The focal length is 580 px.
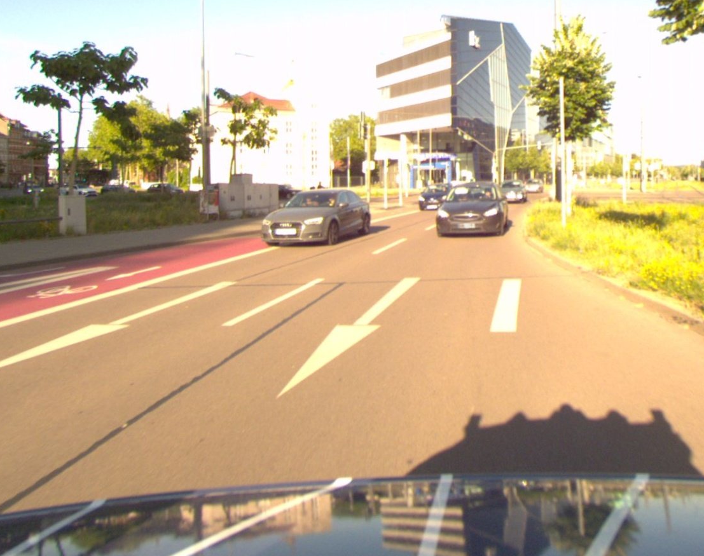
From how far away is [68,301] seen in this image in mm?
9846

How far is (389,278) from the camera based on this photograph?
33.5ft

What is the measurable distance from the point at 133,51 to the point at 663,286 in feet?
58.3

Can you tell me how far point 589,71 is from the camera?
614 inches

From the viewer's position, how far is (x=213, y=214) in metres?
22.2

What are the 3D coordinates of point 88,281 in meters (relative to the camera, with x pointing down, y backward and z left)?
(-0.03, -11.73, 4.68)

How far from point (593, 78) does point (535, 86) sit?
1.81 metres

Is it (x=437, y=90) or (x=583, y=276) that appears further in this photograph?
(x=437, y=90)

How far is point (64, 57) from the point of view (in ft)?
59.4

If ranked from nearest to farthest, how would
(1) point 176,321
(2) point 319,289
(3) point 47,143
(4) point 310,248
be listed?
(1) point 176,321
(2) point 319,289
(4) point 310,248
(3) point 47,143

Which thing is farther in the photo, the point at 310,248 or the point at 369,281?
the point at 310,248

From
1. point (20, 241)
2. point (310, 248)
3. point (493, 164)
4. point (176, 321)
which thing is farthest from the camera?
point (493, 164)

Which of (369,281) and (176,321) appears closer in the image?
(176,321)

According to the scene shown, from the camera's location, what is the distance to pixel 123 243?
16.9 m

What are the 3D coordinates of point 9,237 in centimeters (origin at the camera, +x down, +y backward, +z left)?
(-124, -1742, 898)

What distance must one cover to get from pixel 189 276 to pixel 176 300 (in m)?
2.17

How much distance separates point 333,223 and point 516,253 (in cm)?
484

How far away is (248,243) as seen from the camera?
17.5 m

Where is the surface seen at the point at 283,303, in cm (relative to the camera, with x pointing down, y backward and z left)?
(32, -871, 88)

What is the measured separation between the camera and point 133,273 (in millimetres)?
12404

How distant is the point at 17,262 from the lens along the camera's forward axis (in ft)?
45.6

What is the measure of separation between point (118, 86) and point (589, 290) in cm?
1801

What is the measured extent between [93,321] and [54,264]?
6.34 meters
